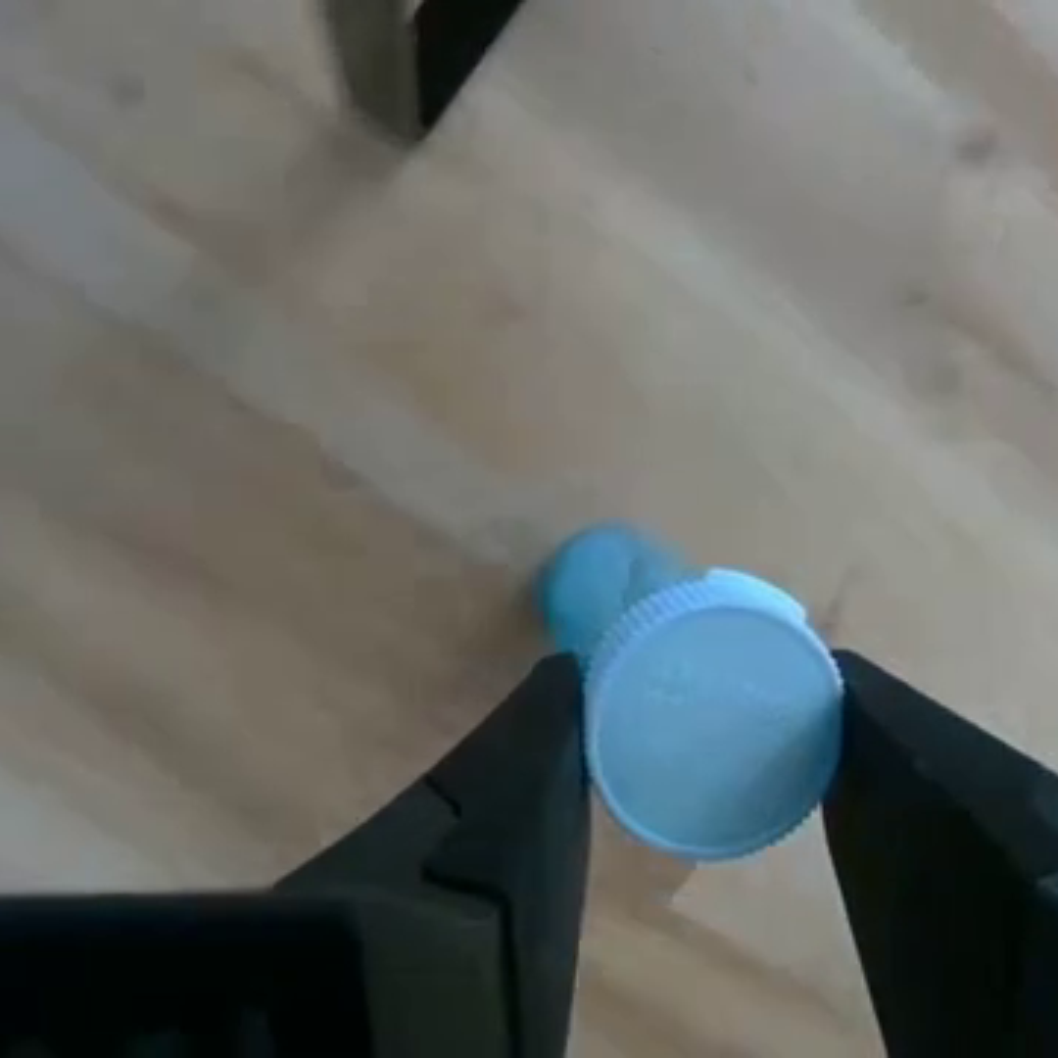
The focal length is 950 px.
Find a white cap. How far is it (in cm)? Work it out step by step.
Location: (709, 686)
Edges: (714, 571), (714, 859)
Size in the image = 859 − 571 = 288 px
True size ≈ 2.7 cm
Depth = focal length × true size ÷ size in the image = 950 × 2.7 ÷ 288 = 8.9 cm
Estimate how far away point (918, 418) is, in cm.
16.0
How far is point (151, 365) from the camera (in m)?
0.131
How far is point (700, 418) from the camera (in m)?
0.151
